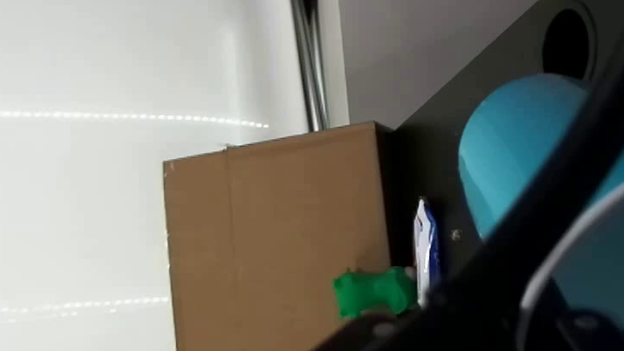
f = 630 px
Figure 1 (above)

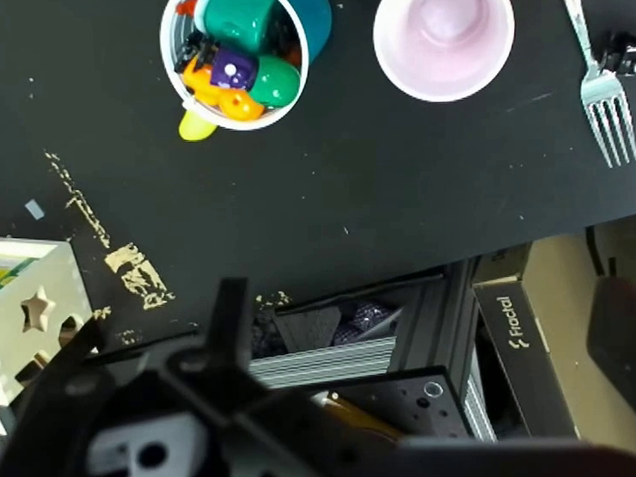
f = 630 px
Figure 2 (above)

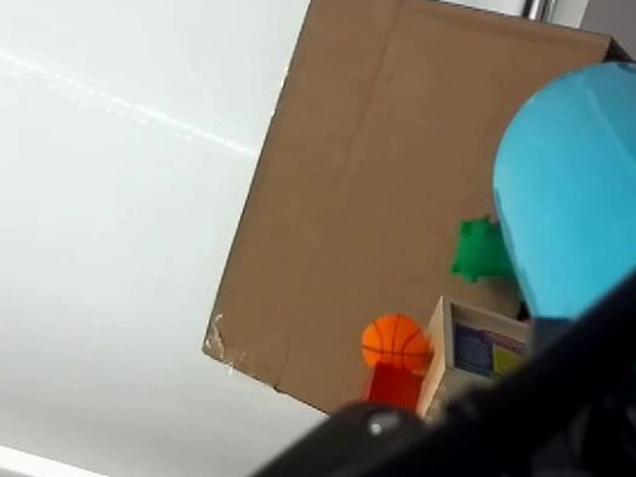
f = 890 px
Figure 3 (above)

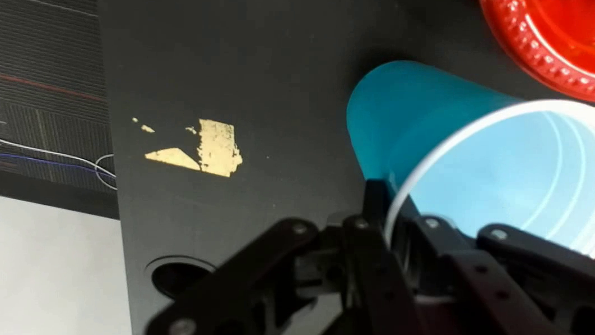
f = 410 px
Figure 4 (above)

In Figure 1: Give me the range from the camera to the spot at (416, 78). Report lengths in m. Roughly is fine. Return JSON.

{"value_m": 1.3}

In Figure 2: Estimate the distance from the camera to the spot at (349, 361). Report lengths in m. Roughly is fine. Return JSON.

{"value_m": 0.6}

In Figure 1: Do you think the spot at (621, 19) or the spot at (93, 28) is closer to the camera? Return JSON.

{"value": "spot at (621, 19)"}

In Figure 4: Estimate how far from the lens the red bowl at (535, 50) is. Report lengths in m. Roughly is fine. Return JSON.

{"value_m": 0.2}

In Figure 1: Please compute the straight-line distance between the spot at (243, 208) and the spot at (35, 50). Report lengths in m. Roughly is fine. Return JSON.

{"value_m": 0.6}

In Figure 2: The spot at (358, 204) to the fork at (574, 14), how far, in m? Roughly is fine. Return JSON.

{"value_m": 0.2}

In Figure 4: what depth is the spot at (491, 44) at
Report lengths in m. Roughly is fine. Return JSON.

{"value_m": 0.2}

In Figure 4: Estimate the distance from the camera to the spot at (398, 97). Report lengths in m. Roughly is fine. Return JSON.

{"value_m": 0.2}

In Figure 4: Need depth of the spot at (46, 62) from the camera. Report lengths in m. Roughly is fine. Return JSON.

{"value_m": 1.1}

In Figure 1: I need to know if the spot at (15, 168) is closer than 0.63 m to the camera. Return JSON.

{"value": false}

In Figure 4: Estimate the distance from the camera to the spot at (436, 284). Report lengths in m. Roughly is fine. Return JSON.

{"value_m": 0.1}

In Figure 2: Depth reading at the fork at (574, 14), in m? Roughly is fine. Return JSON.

{"value_m": 0.4}

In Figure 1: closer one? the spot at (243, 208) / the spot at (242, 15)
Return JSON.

{"value": "spot at (243, 208)"}

